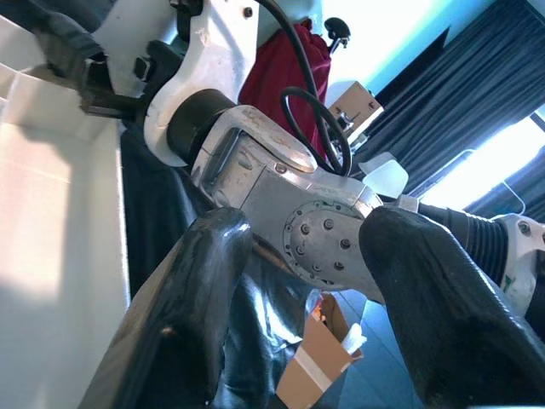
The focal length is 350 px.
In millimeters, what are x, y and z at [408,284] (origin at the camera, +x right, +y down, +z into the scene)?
(29, 17, 75)

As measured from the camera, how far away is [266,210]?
170mm

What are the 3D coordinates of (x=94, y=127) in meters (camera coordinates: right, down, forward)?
(-0.114, -0.048, 0.215)

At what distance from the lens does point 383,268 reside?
0.296ft

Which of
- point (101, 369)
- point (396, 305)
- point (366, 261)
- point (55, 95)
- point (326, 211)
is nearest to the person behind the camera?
point (101, 369)

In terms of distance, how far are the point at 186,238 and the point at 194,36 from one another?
0.422 ft

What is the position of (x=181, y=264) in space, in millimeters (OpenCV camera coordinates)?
(-19, 12, 68)

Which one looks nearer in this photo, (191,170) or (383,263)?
(383,263)

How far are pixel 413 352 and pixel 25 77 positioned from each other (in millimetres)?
223

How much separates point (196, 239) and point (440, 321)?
0.051 m

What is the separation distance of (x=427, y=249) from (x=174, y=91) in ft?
0.483

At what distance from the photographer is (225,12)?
16.5 centimetres

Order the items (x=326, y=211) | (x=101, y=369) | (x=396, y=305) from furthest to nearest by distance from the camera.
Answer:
(x=326, y=211) > (x=396, y=305) > (x=101, y=369)

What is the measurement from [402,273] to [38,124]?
0.749 ft

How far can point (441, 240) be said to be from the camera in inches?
2.86

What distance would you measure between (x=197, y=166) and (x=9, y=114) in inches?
4.75

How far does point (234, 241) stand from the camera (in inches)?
3.41

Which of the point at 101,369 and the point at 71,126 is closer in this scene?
the point at 101,369

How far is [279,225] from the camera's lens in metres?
0.170

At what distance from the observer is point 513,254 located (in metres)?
0.166

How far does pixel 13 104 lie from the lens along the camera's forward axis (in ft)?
0.637

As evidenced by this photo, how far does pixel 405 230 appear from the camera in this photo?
0.260 feet

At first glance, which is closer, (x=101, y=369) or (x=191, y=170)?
(x=101, y=369)
